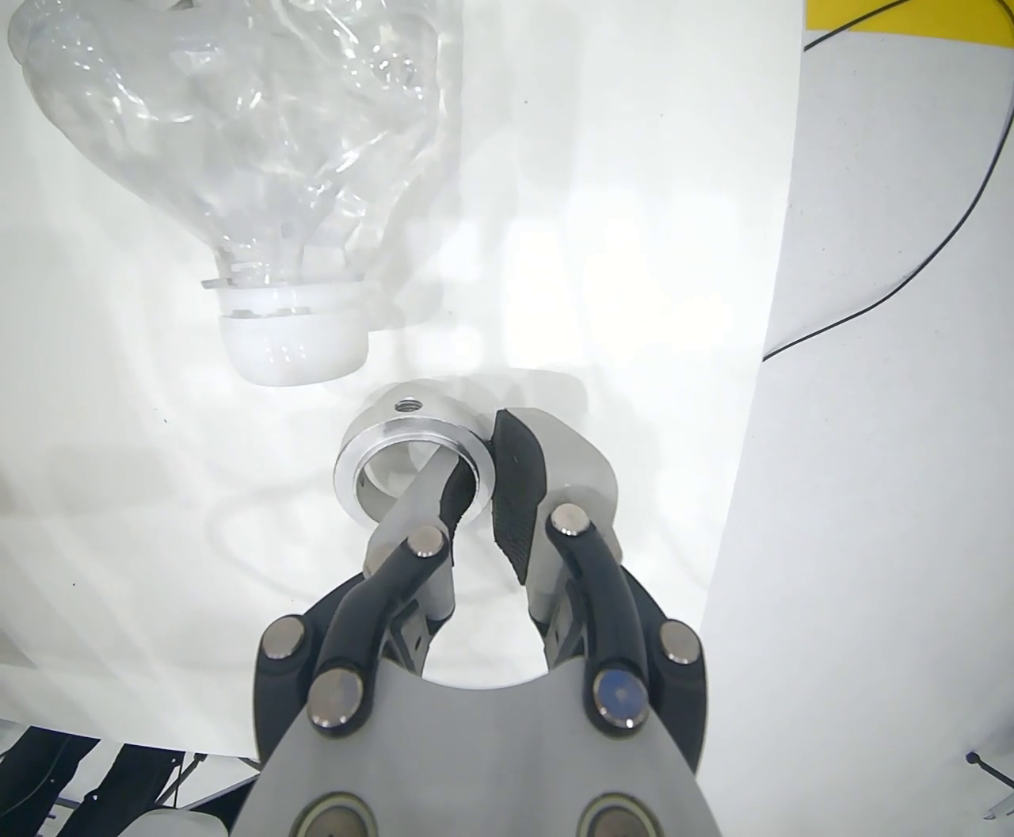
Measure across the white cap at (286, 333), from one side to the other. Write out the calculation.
Actual size: about 1.9 cm
Opposite edges: (286, 385), (287, 285)
Size in pixels = sqrt((287 - 286)^2 + (385 - 285)^2) = 100 px
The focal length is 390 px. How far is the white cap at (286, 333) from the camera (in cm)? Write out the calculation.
Distance from the camera = focal length * actual size / size in pixels = 390 * 1.9 / 100 = 7.4 cm
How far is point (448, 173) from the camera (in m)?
0.096
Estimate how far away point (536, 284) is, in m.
0.104
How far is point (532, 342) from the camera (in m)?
0.111
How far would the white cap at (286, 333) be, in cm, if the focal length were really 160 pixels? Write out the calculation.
Distance from the camera = focal length * actual size / size in pixels = 160 * 1.9 / 100 = 3.0 cm
